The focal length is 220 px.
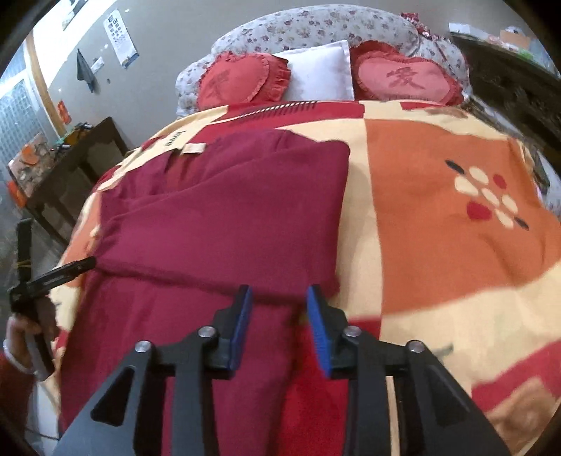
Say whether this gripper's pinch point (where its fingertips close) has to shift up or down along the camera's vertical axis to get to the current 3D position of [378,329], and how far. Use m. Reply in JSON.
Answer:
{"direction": "down", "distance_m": 0.036}

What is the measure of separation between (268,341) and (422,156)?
25.5 cm

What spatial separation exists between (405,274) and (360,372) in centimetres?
13.2

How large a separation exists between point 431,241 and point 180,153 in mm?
365

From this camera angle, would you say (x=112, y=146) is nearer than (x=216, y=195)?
No

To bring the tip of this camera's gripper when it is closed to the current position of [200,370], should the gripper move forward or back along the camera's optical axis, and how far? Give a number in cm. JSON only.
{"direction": "back", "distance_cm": 7.5}

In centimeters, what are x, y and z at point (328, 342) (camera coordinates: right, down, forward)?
(1.7, 3.8, 7.0)

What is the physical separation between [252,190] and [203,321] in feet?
0.420

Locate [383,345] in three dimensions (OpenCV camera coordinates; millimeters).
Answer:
(38, 41, 67)

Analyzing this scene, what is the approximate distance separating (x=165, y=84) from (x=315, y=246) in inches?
60.00

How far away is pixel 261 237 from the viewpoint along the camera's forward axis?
179 mm

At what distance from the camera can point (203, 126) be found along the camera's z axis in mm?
398

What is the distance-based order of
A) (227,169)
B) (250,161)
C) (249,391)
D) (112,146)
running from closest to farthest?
(249,391)
(250,161)
(227,169)
(112,146)

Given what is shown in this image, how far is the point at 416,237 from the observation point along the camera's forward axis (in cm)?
16.9

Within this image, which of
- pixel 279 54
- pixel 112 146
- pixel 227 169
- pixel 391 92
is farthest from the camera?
pixel 112 146

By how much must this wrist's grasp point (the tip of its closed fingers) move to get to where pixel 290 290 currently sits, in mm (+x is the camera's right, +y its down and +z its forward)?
(5, 3, 21)

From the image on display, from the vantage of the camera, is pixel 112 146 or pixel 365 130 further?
pixel 112 146

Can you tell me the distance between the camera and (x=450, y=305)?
13.3cm

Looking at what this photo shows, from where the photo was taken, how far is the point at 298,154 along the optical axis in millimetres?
196

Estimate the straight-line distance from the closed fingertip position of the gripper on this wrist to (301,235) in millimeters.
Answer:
54

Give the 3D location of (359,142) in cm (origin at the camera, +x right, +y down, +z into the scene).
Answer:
(9.3, -11.0, 22.6)

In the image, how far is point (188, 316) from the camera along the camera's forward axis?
0.176 meters

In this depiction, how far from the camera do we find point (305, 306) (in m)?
0.157

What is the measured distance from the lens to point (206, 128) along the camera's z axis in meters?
0.385

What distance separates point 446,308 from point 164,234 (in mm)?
307

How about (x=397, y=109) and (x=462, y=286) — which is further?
(x=397, y=109)

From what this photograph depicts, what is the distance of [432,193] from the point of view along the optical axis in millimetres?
183
